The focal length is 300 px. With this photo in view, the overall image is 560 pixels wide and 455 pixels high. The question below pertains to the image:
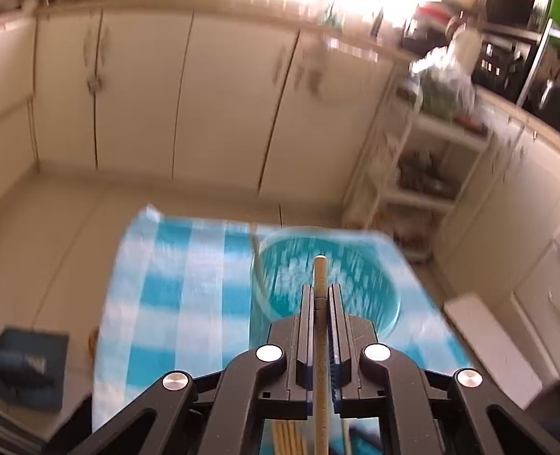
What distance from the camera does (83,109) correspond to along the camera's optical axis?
94.9cm

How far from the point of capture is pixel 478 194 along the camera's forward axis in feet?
3.013

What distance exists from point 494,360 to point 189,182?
48.61 inches

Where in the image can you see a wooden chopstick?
(320, 394)

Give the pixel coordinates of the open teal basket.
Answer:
[362,286]

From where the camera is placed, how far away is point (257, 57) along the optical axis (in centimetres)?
90.1

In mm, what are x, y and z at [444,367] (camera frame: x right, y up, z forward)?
(232, -207, 354)

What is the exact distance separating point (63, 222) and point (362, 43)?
1.276 m

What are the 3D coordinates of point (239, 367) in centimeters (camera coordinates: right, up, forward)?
(-1.2, -3.7, 7.4)

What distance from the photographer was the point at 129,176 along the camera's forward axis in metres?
1.172

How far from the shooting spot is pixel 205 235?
1.559 ft

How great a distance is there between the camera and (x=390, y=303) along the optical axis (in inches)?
9.74

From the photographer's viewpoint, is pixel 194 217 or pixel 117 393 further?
pixel 194 217

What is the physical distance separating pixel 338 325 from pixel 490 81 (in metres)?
1.456

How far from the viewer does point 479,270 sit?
89.0cm

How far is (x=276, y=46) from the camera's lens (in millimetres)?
877

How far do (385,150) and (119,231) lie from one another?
1000 mm

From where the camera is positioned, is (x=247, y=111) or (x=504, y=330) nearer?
(x=504, y=330)

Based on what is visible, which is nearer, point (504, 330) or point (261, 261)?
point (261, 261)
